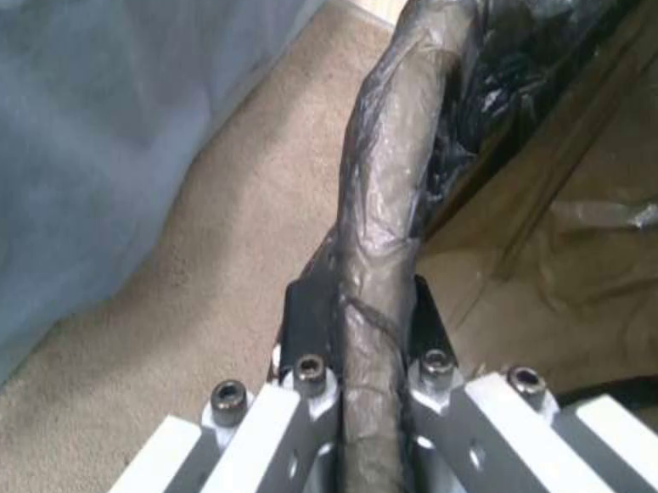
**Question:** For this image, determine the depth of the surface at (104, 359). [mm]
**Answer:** 351 mm

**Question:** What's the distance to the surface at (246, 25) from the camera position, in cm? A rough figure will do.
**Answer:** 37 cm

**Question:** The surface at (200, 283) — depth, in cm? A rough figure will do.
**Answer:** 41 cm

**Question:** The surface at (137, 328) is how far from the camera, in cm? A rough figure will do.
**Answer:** 37 cm

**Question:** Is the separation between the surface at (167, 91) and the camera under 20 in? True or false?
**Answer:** true

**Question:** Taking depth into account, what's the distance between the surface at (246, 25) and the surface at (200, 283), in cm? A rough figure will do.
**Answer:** 19 cm

